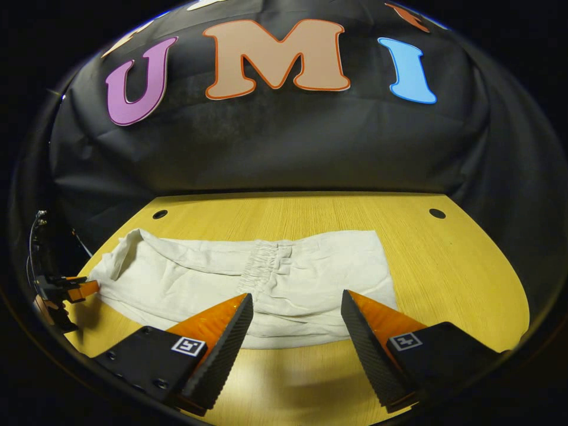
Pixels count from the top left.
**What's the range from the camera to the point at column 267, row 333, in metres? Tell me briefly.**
The point at column 267, row 333 has a depth from the camera of 0.201 m.

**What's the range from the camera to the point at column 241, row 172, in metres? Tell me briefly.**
The point at column 241, row 172 has a depth from the camera of 0.550 m.

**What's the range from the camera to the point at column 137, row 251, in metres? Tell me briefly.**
The point at column 137, row 251 has a depth from the camera of 0.335 m.

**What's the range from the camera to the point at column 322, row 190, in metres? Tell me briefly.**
The point at column 322, row 190 has a depth from the camera of 0.605 m.

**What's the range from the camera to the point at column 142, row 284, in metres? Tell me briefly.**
The point at column 142, row 284 has a depth from the camera of 0.264 m.

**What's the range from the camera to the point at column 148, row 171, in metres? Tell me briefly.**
The point at column 148, row 171 has a depth from the camera of 0.521 m.

